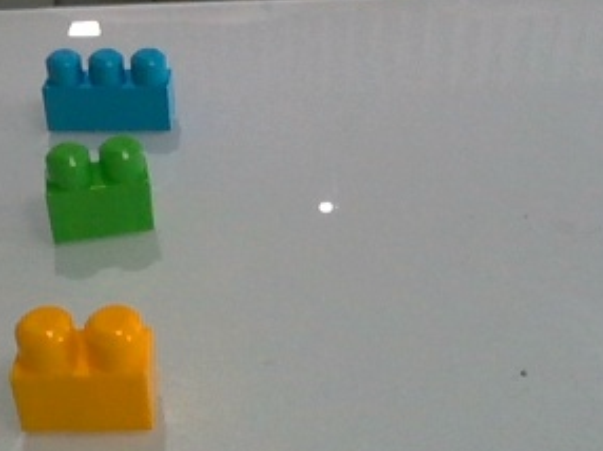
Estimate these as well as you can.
Planning a pinch grasp: is the yellow block narrower than the 30 millimeters finger gap? Answer in JSON. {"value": false}
Compute the depth of the yellow block in camera coordinates. Report lengths in mm. Answer in JSON. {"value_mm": 376}
